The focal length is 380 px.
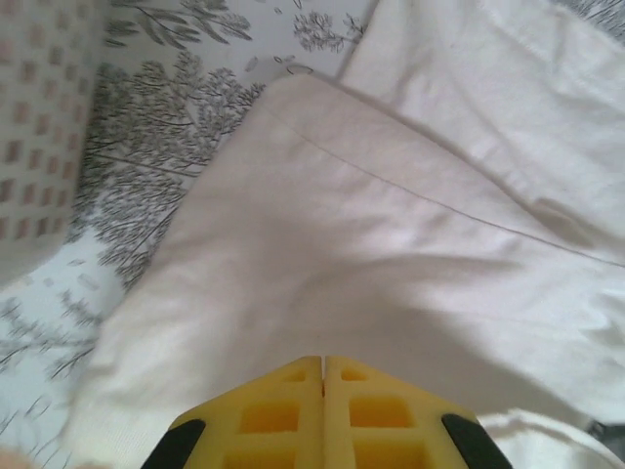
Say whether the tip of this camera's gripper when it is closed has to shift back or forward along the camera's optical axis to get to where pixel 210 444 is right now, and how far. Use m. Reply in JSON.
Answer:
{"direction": "back", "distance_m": 0.036}

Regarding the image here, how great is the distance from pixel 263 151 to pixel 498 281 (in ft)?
0.364

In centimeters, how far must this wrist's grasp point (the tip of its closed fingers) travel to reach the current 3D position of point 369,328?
7.9

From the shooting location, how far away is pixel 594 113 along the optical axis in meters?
0.175

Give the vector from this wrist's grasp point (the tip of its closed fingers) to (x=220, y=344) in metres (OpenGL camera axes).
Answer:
(-0.043, -0.013, -0.071)

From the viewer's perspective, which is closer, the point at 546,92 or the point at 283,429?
the point at 283,429

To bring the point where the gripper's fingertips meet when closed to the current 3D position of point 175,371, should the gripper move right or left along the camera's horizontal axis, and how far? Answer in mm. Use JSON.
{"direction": "left", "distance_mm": 59}

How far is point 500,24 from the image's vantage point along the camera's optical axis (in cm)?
17.3

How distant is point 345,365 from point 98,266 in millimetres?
128

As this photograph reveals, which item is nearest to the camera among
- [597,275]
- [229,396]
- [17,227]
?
[229,396]

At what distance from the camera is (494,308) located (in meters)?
0.157

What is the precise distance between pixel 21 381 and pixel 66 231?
0.068m

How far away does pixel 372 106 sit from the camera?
16.9 cm

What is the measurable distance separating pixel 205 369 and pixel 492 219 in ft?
0.441

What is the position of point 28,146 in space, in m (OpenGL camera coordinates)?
(-0.085, 0.026, -0.111)

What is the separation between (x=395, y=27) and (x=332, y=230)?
0.312 feet

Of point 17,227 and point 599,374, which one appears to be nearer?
point 17,227

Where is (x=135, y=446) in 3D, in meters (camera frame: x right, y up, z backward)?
(-0.071, -0.083, -0.149)

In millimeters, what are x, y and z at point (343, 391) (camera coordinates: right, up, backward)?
(5, -30, -73)

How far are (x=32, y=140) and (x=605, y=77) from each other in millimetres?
234

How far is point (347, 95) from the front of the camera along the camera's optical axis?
0.538ft

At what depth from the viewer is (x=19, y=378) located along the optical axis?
160mm

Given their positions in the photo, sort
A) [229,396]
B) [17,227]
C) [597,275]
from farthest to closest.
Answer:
[597,275]
[17,227]
[229,396]

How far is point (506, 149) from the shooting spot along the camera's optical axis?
0.173 m

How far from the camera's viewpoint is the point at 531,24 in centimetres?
17.4

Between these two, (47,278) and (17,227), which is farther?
(47,278)

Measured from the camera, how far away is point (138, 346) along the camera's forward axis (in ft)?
0.477
